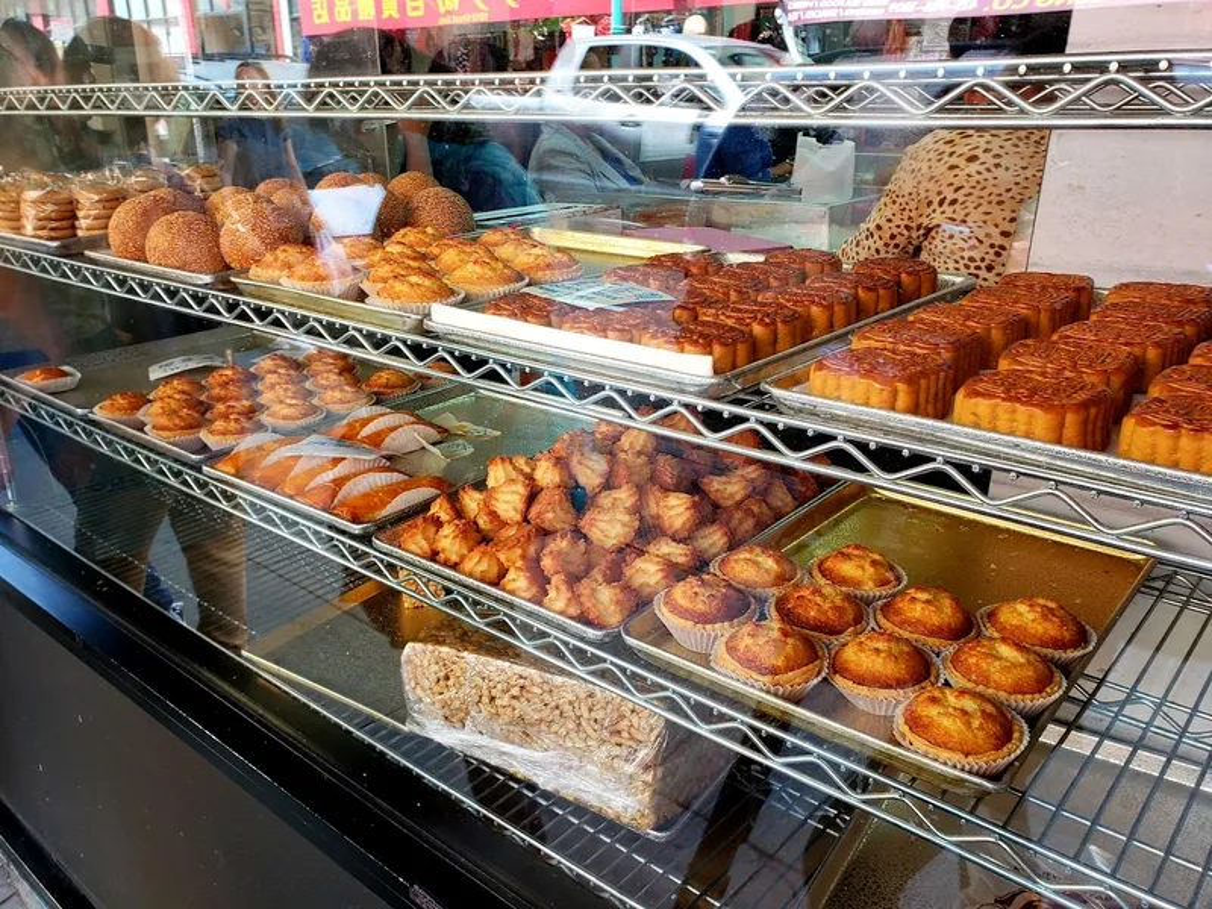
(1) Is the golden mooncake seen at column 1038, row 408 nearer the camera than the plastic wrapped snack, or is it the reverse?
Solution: golden mooncake
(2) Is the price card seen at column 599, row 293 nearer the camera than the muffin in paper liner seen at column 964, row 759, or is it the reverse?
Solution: muffin in paper liner
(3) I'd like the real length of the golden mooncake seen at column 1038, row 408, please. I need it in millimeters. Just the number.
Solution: 89
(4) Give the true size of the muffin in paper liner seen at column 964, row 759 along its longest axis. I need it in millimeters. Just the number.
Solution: 74
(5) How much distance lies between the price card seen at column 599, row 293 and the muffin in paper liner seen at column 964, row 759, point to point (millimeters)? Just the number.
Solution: 407
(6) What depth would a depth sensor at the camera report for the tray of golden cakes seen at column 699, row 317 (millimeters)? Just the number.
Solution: 975
